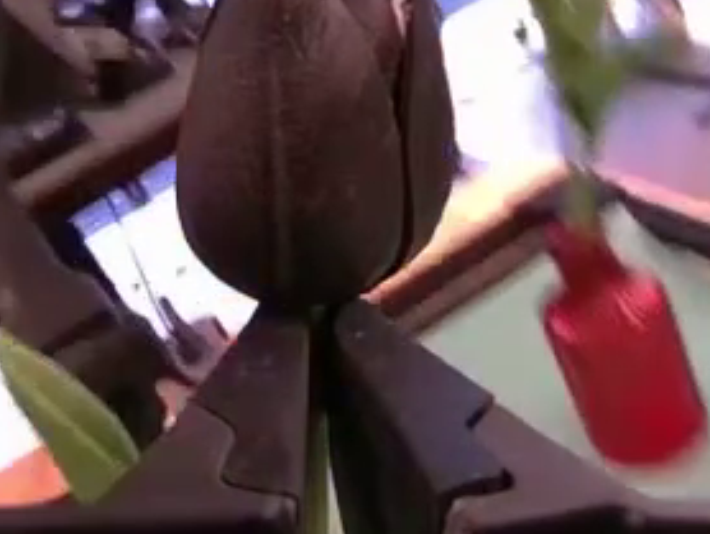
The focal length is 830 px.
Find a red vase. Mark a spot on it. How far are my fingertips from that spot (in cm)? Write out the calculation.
Where the fingertips would meet: at (334, 334), depth ≈ 10.9 cm
Red vase: at (609, 315), depth ≈ 37.8 cm
Forward = object depth − fingertip depth = 37.8 − 10.9 = 26.9 cm
Right of the fingertips ≈ 15.2 cm
Down from the fingertips ≈ 3.7 cm
Distance = √(forward² + right² + down²) = √(26.9² + 15.2² + 3.7²) = 31.1 cm
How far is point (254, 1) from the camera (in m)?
0.092
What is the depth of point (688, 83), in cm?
254.2
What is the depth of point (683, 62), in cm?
267.2
